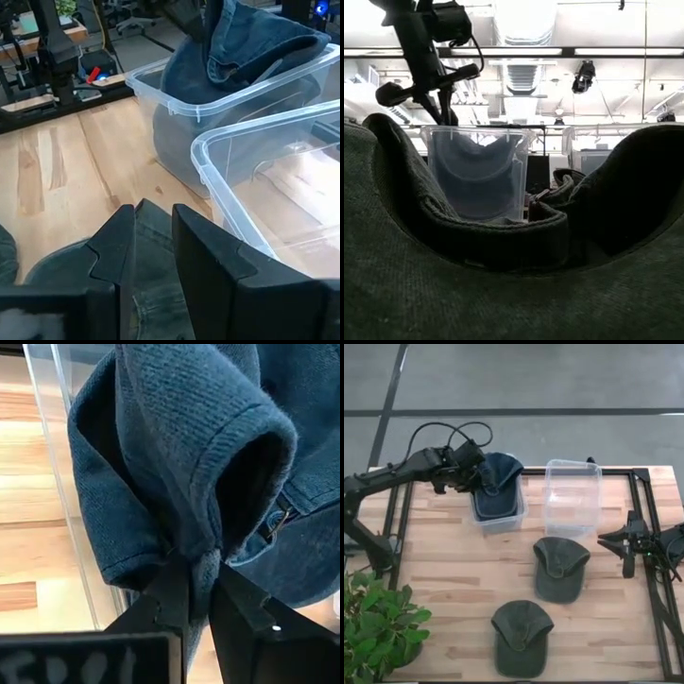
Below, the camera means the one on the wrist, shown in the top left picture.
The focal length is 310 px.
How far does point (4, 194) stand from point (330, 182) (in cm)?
49.5

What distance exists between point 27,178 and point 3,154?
12.7 centimetres

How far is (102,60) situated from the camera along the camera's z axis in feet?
7.29

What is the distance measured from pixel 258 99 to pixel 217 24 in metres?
0.13

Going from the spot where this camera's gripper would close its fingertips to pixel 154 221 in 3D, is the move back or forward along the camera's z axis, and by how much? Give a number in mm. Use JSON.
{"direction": "forward", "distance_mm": 210}

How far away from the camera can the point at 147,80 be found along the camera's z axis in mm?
464

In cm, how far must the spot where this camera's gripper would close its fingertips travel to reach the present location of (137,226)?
20.4

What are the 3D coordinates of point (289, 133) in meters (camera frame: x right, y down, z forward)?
(0.117, -0.036, 0.321)

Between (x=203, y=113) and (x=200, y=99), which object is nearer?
(x=203, y=113)

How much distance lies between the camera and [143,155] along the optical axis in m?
0.54

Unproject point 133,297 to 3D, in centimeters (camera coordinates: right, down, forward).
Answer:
(-3.6, 12.5, 30.2)

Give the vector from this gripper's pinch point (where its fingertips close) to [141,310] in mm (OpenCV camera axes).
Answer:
(-24, 118, 188)

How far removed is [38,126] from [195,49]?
423 millimetres

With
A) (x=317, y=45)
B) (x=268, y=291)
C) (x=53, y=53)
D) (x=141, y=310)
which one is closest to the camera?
(x=268, y=291)

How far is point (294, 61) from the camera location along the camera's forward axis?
0.38 m

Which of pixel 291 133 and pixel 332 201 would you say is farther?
pixel 332 201

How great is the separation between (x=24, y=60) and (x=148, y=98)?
142.3cm

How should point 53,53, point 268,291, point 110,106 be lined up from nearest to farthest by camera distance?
point 268,291 < point 53,53 < point 110,106

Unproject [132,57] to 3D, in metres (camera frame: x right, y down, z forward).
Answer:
(-0.474, -1.403, 3.823)

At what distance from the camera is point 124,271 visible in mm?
66

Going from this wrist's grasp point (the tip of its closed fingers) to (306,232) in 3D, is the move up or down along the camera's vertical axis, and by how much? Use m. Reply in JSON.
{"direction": "down", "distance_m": 0.055}

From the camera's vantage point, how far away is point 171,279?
31.3 centimetres

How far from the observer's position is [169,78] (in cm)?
40.8

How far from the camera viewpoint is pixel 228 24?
17.27 inches

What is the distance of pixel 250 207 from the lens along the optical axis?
0.42m

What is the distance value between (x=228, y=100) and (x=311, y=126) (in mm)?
85

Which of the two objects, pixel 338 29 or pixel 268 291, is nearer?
pixel 268 291
